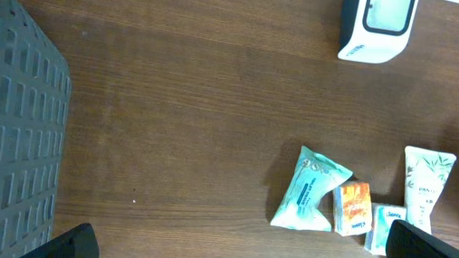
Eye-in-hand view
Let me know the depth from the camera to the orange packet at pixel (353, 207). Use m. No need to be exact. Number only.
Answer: 0.44
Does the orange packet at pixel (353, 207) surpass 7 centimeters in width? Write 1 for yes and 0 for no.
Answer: 0
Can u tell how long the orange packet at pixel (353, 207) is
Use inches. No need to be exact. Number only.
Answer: 3
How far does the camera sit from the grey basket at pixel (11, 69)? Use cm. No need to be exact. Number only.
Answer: 22
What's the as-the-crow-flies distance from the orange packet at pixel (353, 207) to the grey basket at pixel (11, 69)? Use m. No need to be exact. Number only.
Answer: 0.43
